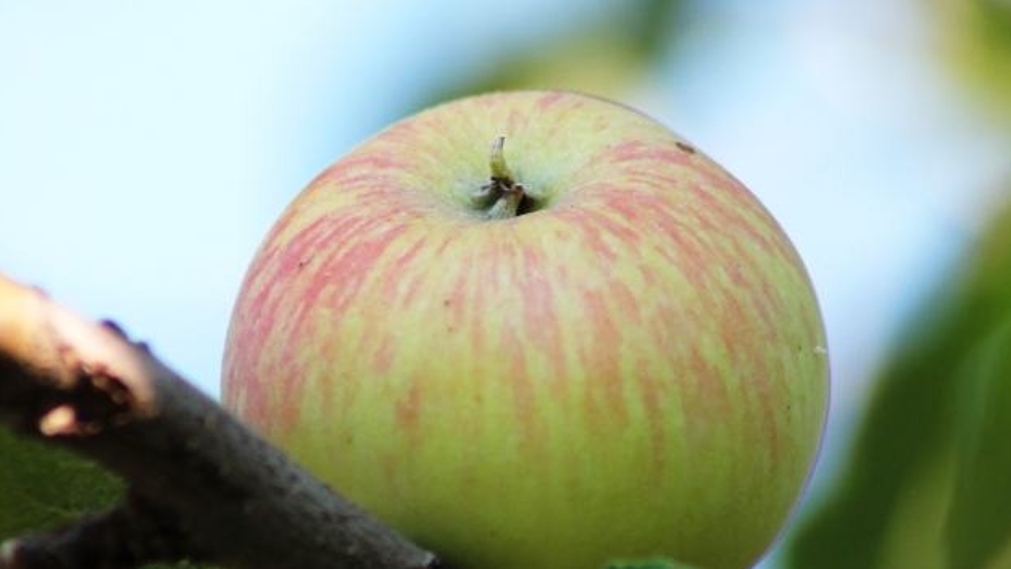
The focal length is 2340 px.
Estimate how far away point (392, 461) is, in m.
0.283
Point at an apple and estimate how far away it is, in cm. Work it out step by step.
Location: (539, 345)
Endpoints: (252, 266), (821, 424)
Size in pixels = sqrt((821 - 252)^2 + (424 - 266)^2) = 591 px
True size: about 7.3 cm
Depth = focal length * true size / size in pixels = 2340 * 7.3 / 591 = 28.9 cm
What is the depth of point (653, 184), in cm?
30.9
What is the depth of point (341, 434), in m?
0.285
